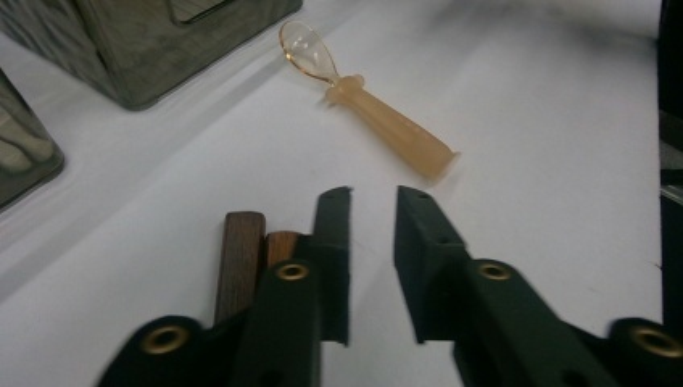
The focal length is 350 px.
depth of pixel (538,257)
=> Around 0.165 m
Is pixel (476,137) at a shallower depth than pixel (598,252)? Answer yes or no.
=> No
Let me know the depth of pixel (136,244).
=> Around 0.139 m
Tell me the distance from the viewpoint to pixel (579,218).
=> Around 0.183 m
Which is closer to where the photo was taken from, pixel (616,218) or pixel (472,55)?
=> Pixel (616,218)
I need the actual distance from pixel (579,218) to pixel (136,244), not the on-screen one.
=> Around 0.212 m
